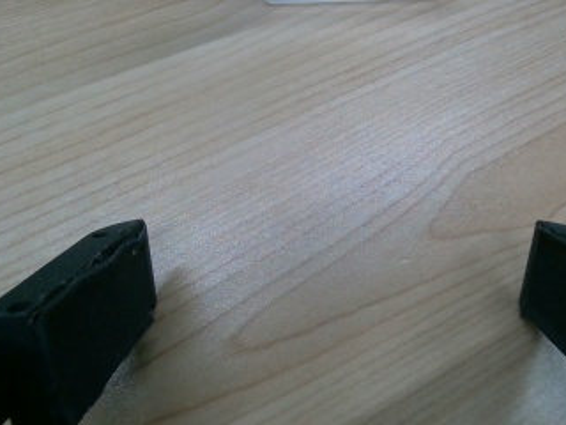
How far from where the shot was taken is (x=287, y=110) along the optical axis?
0.409 ft

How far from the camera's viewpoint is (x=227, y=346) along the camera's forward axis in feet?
0.304

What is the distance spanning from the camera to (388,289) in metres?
0.097

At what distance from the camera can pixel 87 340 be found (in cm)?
6.6

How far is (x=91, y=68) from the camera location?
0.136m

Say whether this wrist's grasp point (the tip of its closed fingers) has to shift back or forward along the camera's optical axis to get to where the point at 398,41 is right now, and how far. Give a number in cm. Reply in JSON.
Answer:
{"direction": "forward", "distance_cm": 2.5}

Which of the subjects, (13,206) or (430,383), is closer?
(430,383)

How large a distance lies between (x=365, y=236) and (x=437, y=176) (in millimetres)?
30

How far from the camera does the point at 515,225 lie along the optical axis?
0.104 metres

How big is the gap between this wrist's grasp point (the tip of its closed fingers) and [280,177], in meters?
0.023

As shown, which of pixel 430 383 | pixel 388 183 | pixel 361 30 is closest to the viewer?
pixel 430 383

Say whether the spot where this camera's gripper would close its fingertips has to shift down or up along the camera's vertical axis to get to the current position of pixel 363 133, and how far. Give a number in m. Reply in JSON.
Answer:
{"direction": "up", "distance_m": 0.032}

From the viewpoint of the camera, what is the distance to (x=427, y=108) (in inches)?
4.86

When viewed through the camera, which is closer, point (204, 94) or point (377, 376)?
point (377, 376)

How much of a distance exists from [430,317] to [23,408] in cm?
8.4

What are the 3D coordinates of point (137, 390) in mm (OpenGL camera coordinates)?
(-33, -41, -89)

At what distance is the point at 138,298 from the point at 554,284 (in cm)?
8.4

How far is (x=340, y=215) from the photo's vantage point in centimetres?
10.7

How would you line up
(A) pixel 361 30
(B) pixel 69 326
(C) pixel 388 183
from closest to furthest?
(B) pixel 69 326
(C) pixel 388 183
(A) pixel 361 30

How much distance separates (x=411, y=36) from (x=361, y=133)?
0.050 metres

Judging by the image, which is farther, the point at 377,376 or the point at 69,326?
the point at 377,376

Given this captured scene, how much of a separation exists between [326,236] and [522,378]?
57mm

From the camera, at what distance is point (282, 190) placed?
0.112 meters

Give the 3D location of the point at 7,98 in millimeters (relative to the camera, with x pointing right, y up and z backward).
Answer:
(-92, 38, -131)

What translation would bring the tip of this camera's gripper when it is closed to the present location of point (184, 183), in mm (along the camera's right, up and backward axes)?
(-43, 16, -1)

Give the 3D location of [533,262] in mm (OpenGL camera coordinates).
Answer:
(53, -11, -79)

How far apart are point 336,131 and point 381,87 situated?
2.5cm
